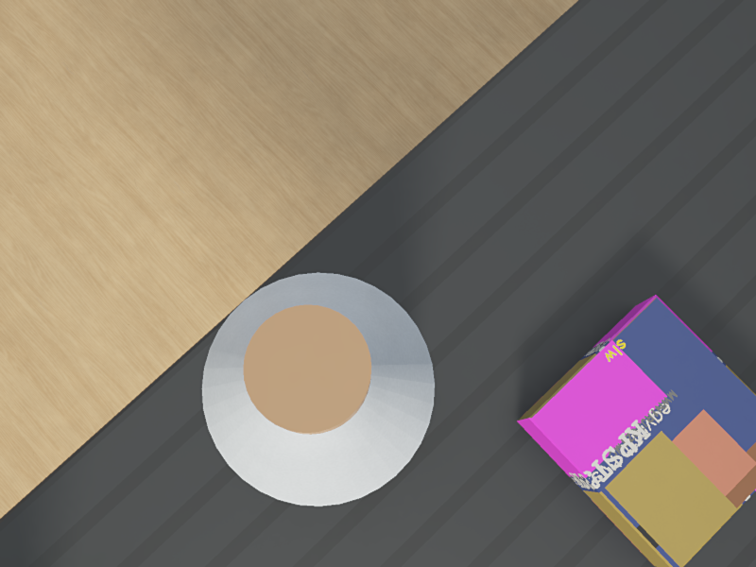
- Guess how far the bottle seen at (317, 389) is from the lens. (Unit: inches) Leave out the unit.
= 7.9
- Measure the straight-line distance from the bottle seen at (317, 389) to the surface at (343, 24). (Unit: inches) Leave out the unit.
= 50.9
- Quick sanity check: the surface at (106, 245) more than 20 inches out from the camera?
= yes
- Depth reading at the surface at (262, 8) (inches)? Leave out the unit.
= 55.7
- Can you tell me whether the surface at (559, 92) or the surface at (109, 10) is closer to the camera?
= surface at (559, 92)
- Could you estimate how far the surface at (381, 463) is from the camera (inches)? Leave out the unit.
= 9.4
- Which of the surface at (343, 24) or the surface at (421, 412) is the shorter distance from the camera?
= surface at (421, 412)
